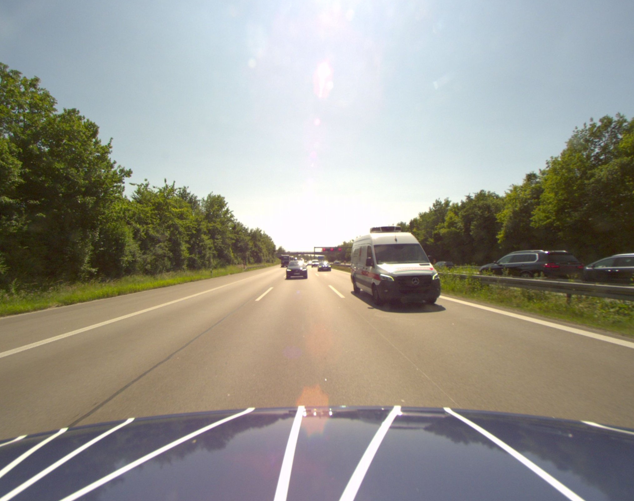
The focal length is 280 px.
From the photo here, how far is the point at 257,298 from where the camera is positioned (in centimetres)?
1316

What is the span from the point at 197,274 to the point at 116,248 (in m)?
11.1

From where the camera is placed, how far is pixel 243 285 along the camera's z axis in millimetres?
20771

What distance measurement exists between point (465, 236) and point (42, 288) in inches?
2273

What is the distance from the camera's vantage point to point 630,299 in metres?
6.65

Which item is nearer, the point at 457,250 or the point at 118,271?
the point at 118,271

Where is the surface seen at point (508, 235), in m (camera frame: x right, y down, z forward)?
(27.02, -2.03, 42.14)

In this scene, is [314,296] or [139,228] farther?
[139,228]

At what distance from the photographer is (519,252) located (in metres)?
39.7

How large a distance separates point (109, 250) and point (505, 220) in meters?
49.1

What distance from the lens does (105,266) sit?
19.9 m

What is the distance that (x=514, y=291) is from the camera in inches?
417

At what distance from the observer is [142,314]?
9.50 meters

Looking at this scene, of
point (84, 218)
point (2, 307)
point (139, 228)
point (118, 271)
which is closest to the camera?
point (2, 307)

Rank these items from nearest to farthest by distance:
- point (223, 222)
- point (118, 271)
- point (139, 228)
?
point (118, 271) < point (139, 228) < point (223, 222)

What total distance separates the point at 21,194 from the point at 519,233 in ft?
165

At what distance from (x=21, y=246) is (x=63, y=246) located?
209 centimetres

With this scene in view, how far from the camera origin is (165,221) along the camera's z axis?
105 feet

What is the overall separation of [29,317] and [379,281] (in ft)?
43.6

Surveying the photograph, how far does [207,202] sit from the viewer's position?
50.9 m

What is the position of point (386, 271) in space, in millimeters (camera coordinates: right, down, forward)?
(2768, 878, 11718)

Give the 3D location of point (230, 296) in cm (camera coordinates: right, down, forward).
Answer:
(-440, 233, 1398)

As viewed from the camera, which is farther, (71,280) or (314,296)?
(71,280)
